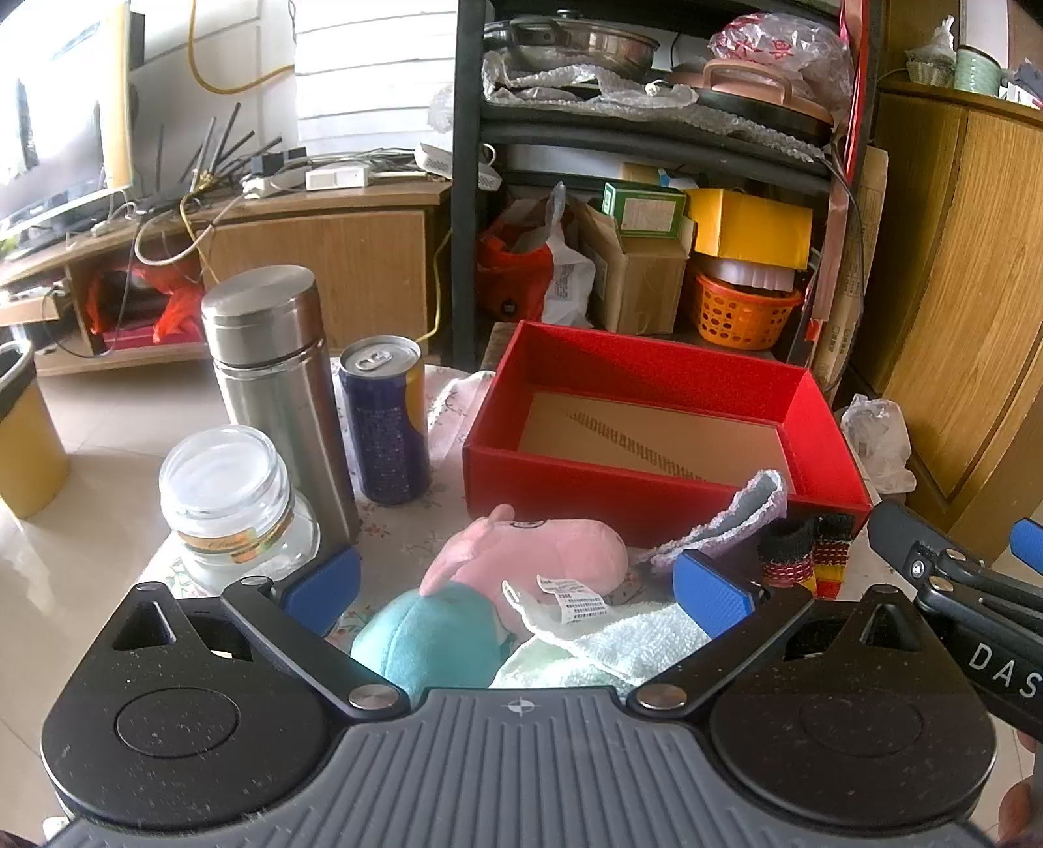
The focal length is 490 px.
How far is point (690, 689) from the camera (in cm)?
6.1
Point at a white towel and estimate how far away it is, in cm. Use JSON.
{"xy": [620, 645], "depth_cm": 15.4}
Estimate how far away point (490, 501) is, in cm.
32.9
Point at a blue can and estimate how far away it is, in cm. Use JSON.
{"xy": [385, 417], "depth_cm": 29.5}
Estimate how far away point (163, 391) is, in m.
0.885
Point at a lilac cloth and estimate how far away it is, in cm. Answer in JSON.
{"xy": [736, 514], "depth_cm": 24.3}
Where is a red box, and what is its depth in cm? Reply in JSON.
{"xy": [652, 490], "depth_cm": 29.1}
